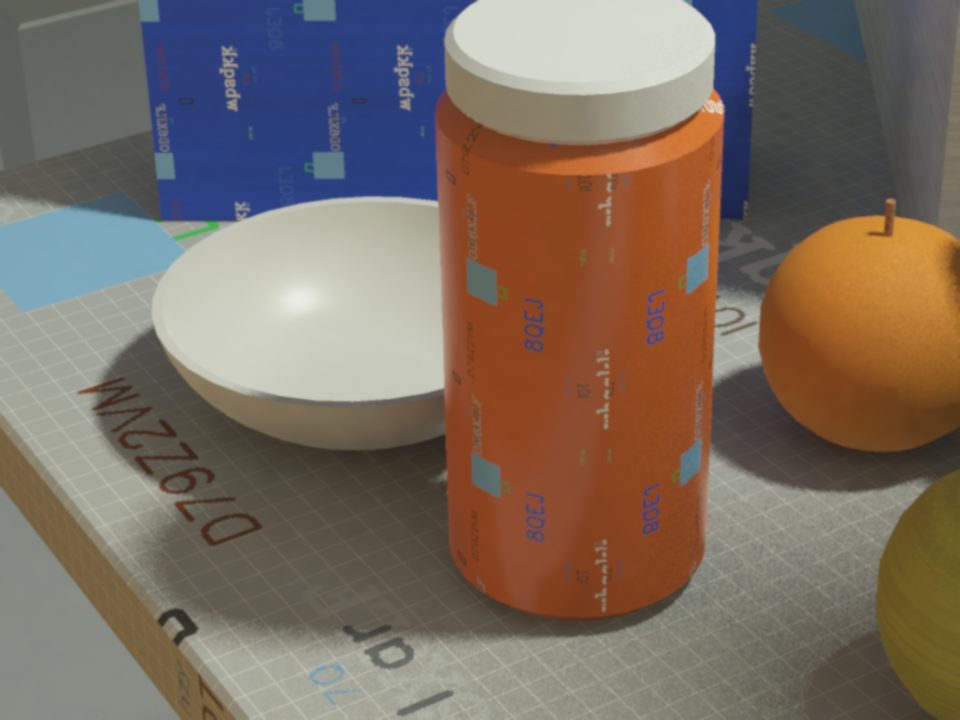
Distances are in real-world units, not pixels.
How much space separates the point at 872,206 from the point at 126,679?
4.426 ft

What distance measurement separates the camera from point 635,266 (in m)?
0.513

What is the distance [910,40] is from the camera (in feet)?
2.403

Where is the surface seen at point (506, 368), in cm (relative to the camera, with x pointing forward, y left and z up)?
(53.1, -0.6, -0.2)

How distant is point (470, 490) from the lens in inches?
22.06

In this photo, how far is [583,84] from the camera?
1.615 ft

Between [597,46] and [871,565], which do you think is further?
[871,565]

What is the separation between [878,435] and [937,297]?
0.133 feet

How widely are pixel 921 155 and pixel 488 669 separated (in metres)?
0.243

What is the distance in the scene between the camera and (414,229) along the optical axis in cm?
69.3

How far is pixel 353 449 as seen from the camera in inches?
24.49

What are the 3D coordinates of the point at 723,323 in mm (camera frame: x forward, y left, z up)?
(692, -74, 11)

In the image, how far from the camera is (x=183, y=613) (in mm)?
577

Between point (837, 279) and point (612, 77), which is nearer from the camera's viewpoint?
point (612, 77)

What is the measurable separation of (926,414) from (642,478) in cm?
9.9

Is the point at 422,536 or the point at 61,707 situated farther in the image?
the point at 61,707

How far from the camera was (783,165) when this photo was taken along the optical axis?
2.560ft
